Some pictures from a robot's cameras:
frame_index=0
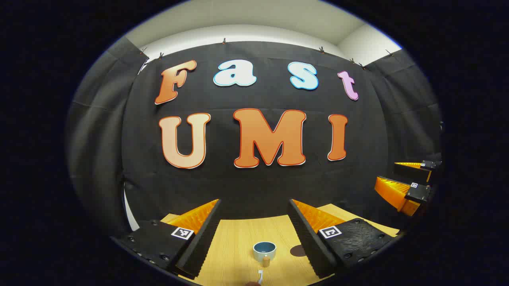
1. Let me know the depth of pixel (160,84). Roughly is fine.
53 cm.
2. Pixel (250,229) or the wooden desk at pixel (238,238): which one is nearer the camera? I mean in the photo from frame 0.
The wooden desk at pixel (238,238).
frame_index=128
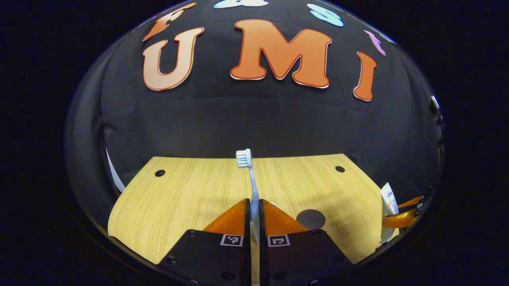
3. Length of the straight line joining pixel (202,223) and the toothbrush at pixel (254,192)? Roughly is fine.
28 cm.
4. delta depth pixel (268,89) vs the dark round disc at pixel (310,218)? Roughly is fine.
13 cm.
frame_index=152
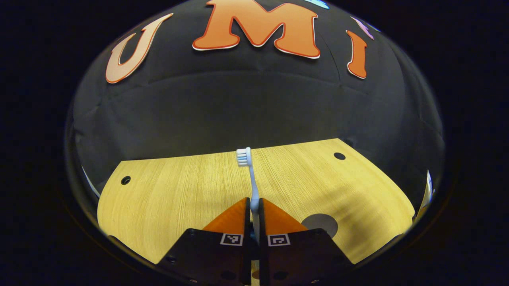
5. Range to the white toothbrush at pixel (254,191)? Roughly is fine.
15 cm.
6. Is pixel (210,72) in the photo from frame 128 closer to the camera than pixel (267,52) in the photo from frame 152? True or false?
False.
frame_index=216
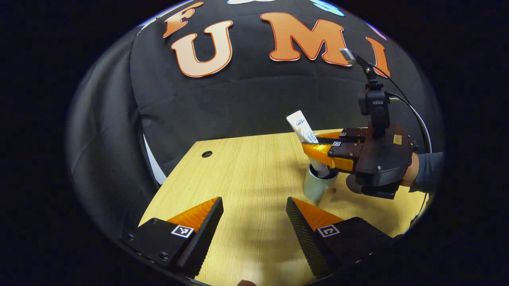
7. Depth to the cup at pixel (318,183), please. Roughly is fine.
26 cm.
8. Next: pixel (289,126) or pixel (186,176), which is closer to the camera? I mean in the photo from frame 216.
Pixel (186,176).
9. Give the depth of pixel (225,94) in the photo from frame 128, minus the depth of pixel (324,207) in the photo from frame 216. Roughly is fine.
18 cm.
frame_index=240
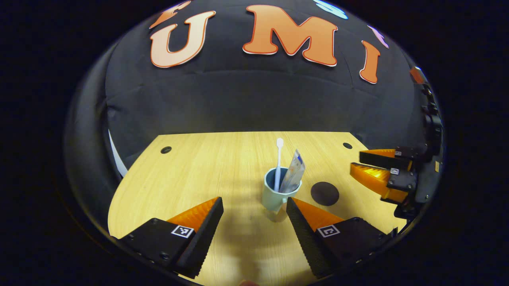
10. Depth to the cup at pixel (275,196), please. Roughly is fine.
23 cm.
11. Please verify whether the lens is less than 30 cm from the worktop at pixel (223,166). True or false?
False.
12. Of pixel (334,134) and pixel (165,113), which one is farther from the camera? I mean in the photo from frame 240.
Pixel (334,134).
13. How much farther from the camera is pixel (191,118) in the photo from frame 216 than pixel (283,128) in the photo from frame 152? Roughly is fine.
16 cm.
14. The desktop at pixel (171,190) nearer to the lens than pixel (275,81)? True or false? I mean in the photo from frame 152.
True.
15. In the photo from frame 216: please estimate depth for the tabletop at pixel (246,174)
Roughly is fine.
44 cm.
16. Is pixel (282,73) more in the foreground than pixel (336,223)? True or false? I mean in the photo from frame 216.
False.
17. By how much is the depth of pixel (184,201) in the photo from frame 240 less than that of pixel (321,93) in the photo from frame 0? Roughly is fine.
30 cm.
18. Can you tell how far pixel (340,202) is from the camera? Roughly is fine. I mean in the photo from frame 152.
25 cm.
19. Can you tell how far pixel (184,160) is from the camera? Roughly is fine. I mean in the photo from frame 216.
56 cm.
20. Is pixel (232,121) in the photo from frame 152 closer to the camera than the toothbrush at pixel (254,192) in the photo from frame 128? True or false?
False.
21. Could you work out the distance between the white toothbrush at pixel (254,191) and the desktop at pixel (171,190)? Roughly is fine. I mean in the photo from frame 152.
30 cm.
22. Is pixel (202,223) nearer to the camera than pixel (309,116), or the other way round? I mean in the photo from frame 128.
Pixel (202,223).
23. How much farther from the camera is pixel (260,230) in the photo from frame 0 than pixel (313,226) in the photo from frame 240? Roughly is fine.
38 cm.
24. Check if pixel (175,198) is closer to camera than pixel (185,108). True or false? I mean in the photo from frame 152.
True.
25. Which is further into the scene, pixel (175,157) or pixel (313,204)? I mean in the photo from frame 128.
Pixel (175,157).
